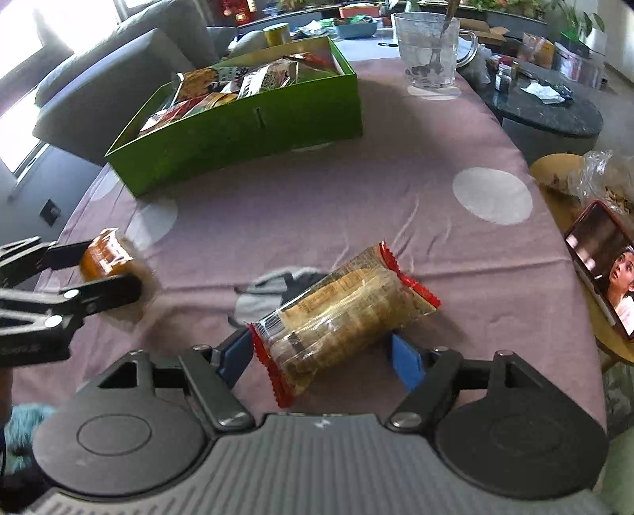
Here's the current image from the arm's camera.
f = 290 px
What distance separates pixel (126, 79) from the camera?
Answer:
Its depth is about 18.1 in.
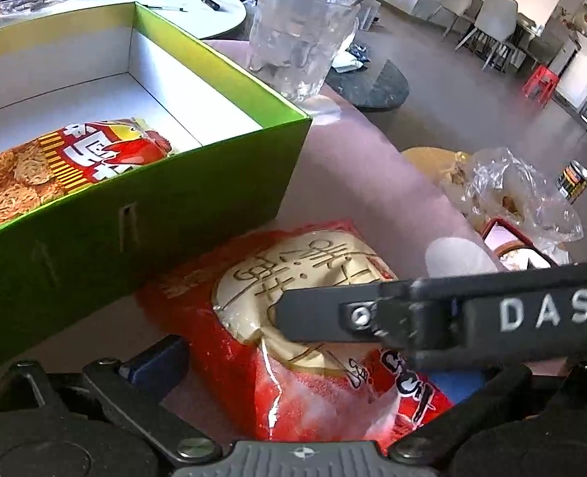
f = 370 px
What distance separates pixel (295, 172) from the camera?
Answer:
Its depth is about 10.0 in.
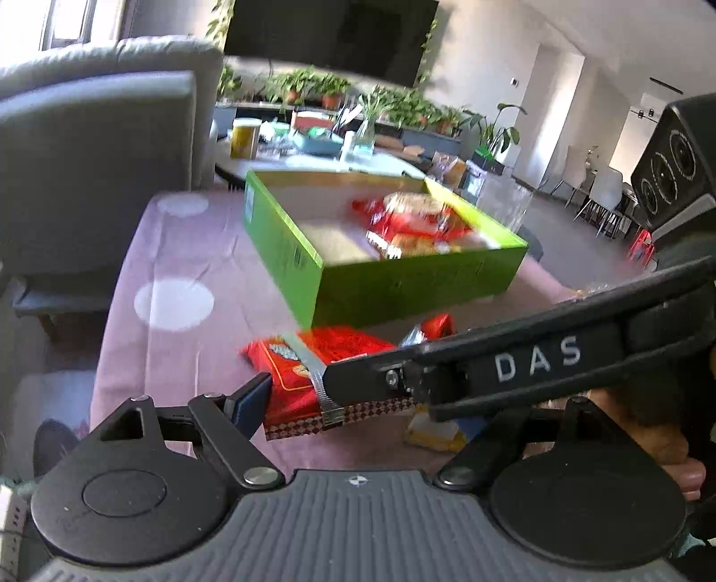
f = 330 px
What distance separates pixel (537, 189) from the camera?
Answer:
Its depth is about 157.7 in.
